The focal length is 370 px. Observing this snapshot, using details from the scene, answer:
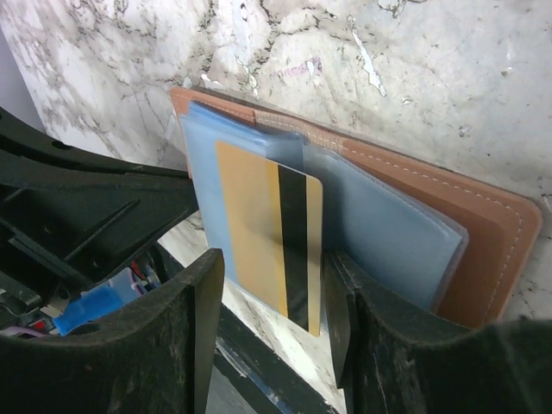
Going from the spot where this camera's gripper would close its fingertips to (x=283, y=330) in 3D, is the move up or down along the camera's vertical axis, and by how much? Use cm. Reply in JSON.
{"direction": "down", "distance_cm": 5.6}

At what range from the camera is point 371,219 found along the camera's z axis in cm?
12.1

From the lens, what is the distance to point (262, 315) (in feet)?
0.790

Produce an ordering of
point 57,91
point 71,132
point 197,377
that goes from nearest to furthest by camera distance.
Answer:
point 197,377 < point 57,91 < point 71,132

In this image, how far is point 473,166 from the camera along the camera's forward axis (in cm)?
9.3

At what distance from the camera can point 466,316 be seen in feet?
0.365

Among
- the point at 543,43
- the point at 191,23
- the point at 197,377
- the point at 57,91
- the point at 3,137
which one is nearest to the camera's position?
the point at 543,43

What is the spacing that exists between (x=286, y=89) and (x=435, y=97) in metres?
0.056

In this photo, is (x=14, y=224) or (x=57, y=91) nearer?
(x=14, y=224)

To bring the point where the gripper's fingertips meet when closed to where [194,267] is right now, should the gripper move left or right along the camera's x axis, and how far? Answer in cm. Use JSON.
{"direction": "left", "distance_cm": 2.5}

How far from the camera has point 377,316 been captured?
0.257 feet

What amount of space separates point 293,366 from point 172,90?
0.181 meters

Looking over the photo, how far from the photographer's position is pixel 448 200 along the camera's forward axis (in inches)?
3.93

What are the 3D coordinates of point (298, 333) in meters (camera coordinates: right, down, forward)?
(0.013, 0.072, 0.212)

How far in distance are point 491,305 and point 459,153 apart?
4.5 cm

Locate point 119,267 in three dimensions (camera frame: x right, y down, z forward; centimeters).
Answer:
(-8.6, 3.3, 20.8)

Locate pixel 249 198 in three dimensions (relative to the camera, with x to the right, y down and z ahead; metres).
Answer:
(-0.011, -0.003, 0.155)

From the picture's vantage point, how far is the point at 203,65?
0.551ft

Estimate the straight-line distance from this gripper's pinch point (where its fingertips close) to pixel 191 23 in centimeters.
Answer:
10.5

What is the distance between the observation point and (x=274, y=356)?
0.256m

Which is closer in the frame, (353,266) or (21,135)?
(353,266)

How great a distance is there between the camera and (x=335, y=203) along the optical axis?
0.132 m

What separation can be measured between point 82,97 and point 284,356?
283 mm

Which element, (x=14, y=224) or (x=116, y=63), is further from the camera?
(x=116, y=63)

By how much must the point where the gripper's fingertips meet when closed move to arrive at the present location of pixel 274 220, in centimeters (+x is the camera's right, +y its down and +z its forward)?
(0.0, -1.4, 0.1)

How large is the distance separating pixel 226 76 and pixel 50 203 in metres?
0.109

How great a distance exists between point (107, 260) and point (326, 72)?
16.1cm
